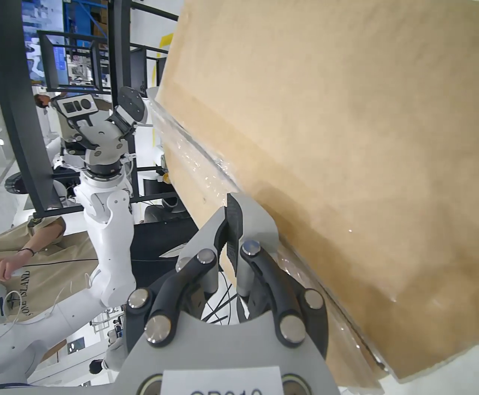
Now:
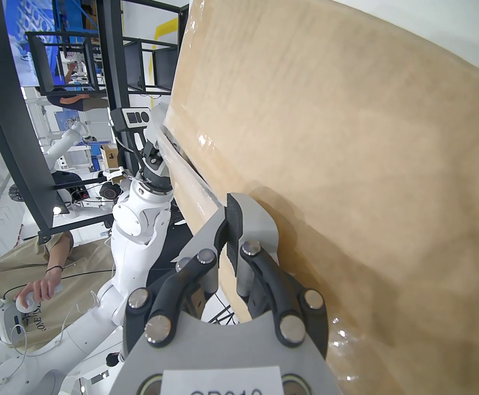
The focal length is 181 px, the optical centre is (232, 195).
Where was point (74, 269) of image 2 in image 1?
[64, 256]
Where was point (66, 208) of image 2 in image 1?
[60, 202]
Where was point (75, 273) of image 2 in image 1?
[65, 259]
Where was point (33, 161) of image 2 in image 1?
[36, 148]
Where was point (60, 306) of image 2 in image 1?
[47, 292]
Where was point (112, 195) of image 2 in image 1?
hidden
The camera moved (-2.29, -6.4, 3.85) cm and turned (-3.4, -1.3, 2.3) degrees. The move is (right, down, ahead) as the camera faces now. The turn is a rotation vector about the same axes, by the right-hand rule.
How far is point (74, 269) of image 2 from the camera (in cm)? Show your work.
Match in image 1: (64, 256)
Lens distortion: too large to triangulate
Depth by eye ~ 72.7 cm
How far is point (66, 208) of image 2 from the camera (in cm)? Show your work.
Match in image 1: (60, 202)
Lens distortion: too large to triangulate
Depth by eye ~ 121.0 cm
